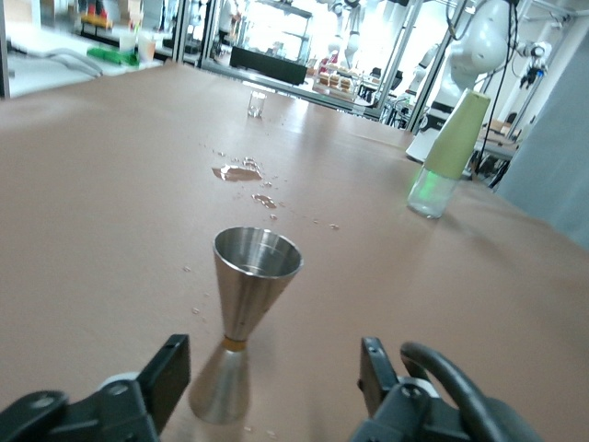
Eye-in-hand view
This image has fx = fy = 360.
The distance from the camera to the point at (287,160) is 29.8 inches.
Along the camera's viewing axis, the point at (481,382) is 12.6 inches out.
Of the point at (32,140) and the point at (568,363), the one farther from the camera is the point at (32,140).
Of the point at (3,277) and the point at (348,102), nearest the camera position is the point at (3,277).
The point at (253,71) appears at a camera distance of 88.3 inches.
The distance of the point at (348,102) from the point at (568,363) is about 84.5 inches.
